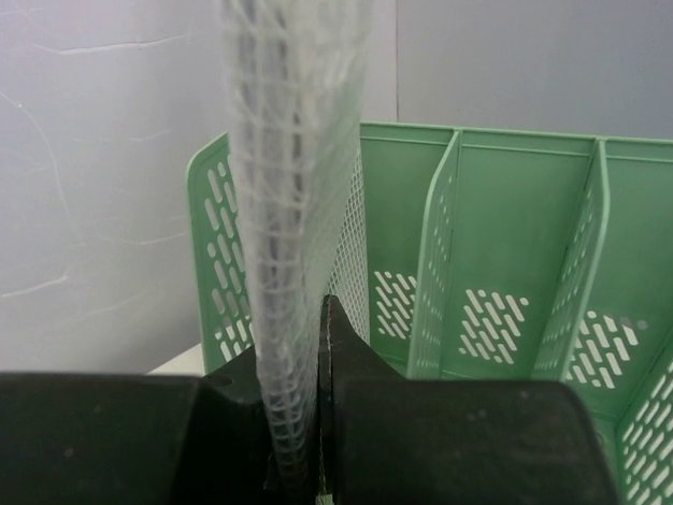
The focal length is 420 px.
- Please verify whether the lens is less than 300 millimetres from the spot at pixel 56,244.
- No
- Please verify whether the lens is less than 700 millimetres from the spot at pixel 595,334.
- Yes
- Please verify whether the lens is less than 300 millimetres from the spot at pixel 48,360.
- No
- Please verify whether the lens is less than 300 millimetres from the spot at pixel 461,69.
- No
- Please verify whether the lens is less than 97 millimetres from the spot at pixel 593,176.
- No
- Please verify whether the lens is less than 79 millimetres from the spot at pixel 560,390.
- Yes
